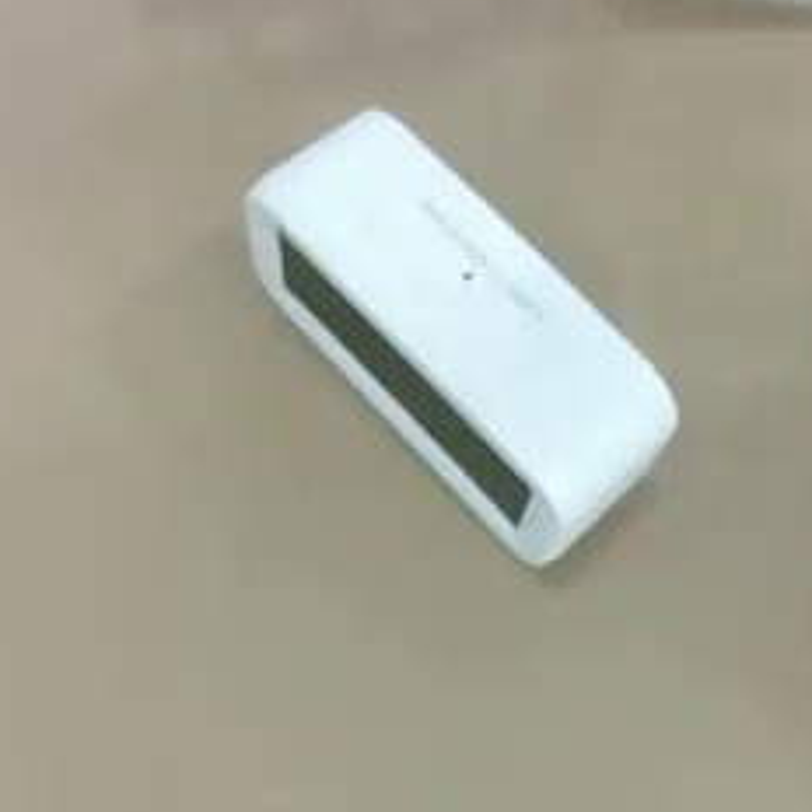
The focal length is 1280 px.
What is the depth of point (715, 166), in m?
0.438
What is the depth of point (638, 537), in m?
0.404
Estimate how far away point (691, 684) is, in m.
0.393
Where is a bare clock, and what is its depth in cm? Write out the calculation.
Location: (460, 376)
Edge pixels: (291, 157), (618, 498)
Span in the image = √((618 - 291)² + (498 - 157)²) = 472 px
Real span ≈ 13.5 cm
Depth = focal length × real span / span in the image = 1280 × 13.5 / 472 = 36.6 cm
